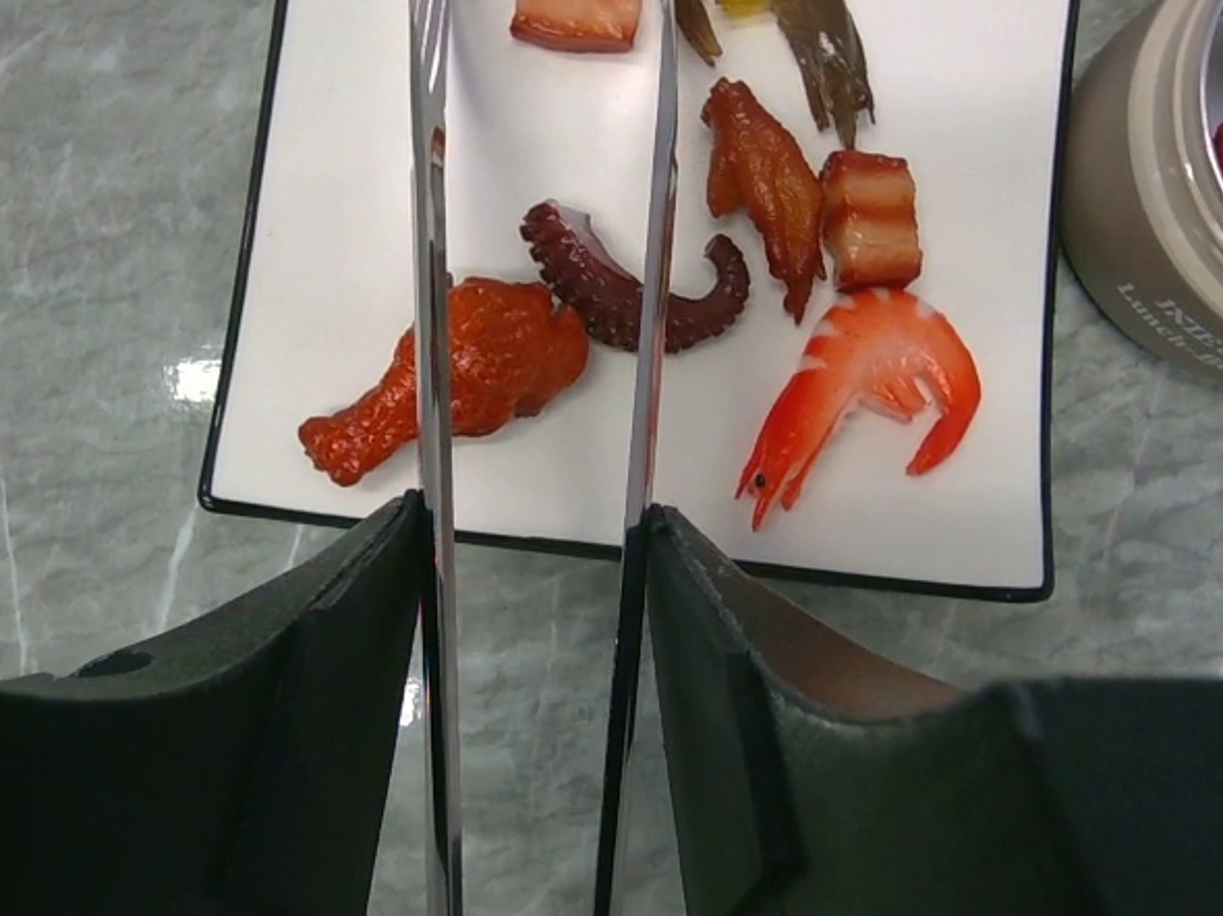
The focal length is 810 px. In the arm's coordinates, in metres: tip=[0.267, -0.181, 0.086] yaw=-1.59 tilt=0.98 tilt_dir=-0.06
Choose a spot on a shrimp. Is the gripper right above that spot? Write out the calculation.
Shrimp: pixel (882, 340)
Where the gripper would land: (531, 515)
Offset right in the picture: about 0.089 m
Offset up in the picture: about 0.046 m
Picture right, in the arm's axes = (cos(yaw), sin(yaw)) = (cos(-1.59), sin(-1.59)) = (-0.019, -1.000)
Picture up, in the arm's axes = (-sin(yaw), cos(yaw)) = (1.000, -0.019)
Move = offset right * picture right + offset up * picture up = 0.089 * (-0.019, -1.000) + 0.046 * (1.000, -0.019) = (0.044, -0.090) m
Target = tip + move = (0.267, -0.181) + (0.044, -0.090) = (0.311, -0.271) m
Length of the move = sqrt(0.044^2 + (-0.090)^2) = 0.100 m
Lined up (within 0.02 m)? 0.100 >= 0.02, so no
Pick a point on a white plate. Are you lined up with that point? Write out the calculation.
White plate: pixel (964, 5)
Where the gripper would land: (531, 515)
Offset right in the picture: about 0.115 m
Offset up in the picture: about 0.140 m
Picture right, in the arm's axes = (cos(yaw), sin(yaw)) = (cos(-1.59), sin(-1.59)) = (-0.019, -1.000)
Picture up, in the arm's axes = (-sin(yaw), cos(yaw)) = (1.000, -0.019)
Move = offset right * picture right + offset up * picture up = 0.115 * (-0.019, -1.000) + 0.140 * (1.000, -0.019) = (0.138, -0.118) m
Target = tip + move = (0.267, -0.181) + (0.138, -0.118) = (0.405, -0.299) m
Length of the move = sqrt(0.138^2 + (-0.118)^2) = 0.182 m
Lined up (within 0.02 m)? 0.182 >= 0.02, so no
